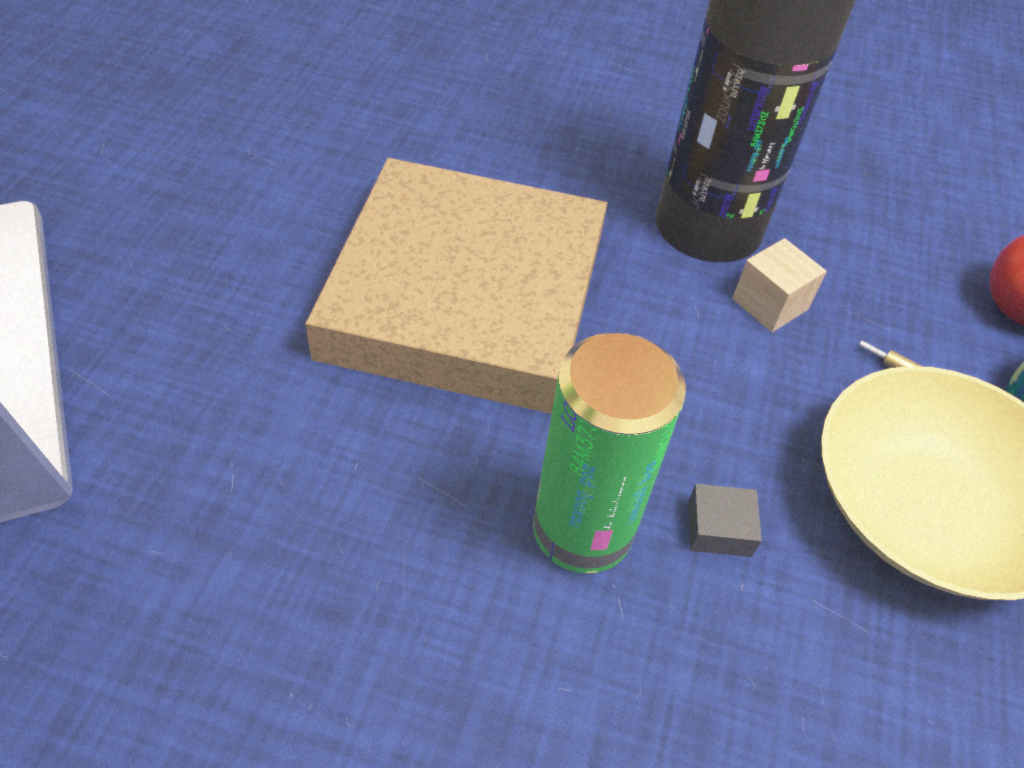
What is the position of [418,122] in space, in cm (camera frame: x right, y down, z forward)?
(-7.0, -19.6, 68.3)

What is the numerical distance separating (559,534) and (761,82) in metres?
0.27

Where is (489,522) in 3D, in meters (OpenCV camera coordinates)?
(-0.012, 0.073, 0.480)

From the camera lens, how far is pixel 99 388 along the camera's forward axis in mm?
516

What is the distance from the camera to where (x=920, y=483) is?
1.669ft

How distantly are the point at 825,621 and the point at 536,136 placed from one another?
40.3cm

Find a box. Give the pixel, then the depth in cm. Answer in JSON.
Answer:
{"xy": [460, 284], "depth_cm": 53.7}

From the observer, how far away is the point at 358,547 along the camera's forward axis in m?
0.47

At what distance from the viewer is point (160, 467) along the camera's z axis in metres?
0.49

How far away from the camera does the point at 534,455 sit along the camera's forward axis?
0.51 m

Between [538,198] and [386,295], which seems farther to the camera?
[538,198]

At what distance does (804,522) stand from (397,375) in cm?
24.2

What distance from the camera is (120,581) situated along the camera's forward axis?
1.466ft

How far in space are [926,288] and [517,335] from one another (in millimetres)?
293

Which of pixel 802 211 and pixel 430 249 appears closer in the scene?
pixel 430 249

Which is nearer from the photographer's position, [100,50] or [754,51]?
[754,51]

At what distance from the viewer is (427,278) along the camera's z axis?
538mm

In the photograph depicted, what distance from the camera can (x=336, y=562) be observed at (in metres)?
0.46
